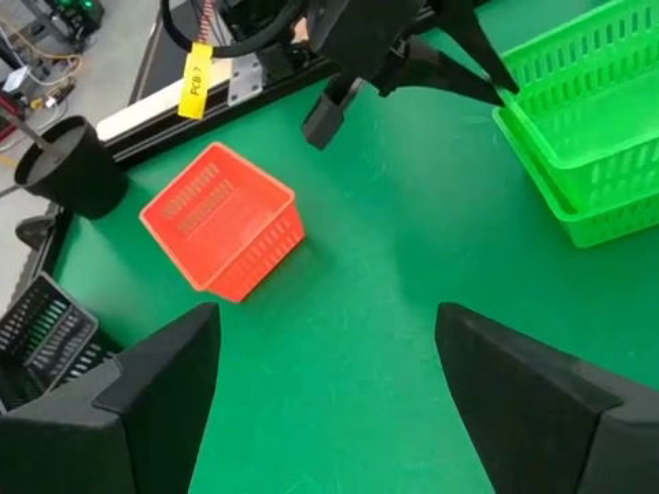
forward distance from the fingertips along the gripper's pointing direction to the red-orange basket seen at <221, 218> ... 14.8 in
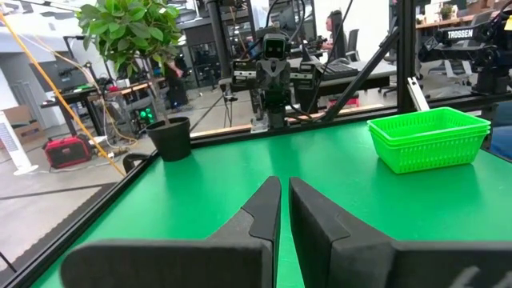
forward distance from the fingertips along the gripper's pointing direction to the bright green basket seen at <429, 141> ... 11.8 in
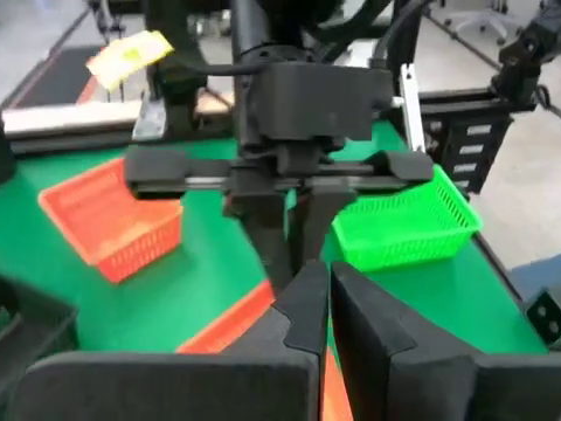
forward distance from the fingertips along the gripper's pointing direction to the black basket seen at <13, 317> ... 9.2 in
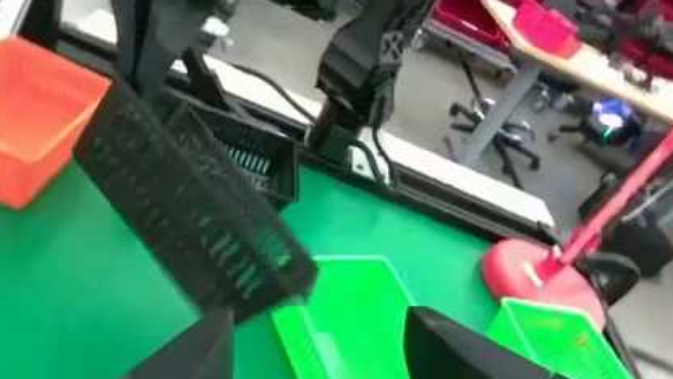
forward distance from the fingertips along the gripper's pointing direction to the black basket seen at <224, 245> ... 5.5 in
